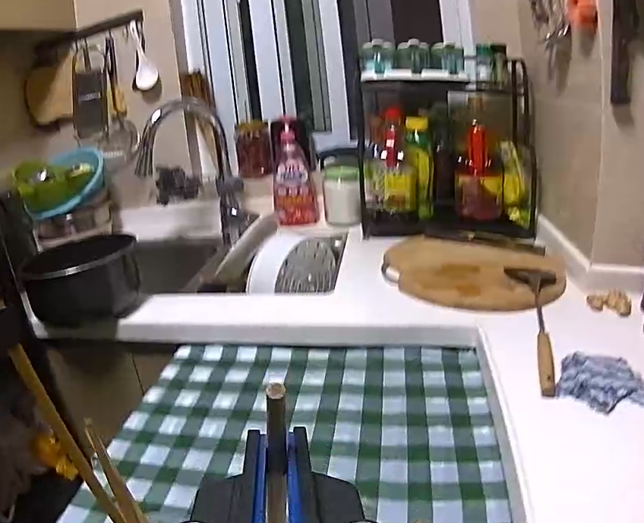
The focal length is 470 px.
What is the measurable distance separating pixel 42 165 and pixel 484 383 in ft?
4.175

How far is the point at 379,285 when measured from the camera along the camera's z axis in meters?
0.834

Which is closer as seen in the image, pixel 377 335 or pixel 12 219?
pixel 377 335

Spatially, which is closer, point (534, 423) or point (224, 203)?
point (534, 423)

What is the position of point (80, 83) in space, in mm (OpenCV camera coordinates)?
(-694, -557, 1185)

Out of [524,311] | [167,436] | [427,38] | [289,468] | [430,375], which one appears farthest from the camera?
[427,38]

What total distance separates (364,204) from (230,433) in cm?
70.8

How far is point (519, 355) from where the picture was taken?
58.8 cm

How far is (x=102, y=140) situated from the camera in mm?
1247

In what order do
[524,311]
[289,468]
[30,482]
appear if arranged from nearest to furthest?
1. [289,468]
2. [524,311]
3. [30,482]

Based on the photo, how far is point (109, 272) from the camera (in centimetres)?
71.8

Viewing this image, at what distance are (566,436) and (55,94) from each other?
1488 millimetres

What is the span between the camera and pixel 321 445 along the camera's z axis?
0.522 meters

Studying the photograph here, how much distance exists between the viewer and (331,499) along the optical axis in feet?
0.286

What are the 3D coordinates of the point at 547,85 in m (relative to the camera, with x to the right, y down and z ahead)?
(0.488, -0.393, 0.877)

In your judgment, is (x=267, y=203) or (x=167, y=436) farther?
(x=267, y=203)

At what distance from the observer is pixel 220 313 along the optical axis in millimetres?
770

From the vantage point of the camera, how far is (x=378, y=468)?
0.483m

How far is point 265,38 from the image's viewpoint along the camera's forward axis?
4.000 feet

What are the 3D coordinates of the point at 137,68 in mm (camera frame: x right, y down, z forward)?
(-496, -560, 1162)

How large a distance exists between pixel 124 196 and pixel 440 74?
936 millimetres

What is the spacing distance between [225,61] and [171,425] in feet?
3.551

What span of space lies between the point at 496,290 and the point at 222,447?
19.72 inches
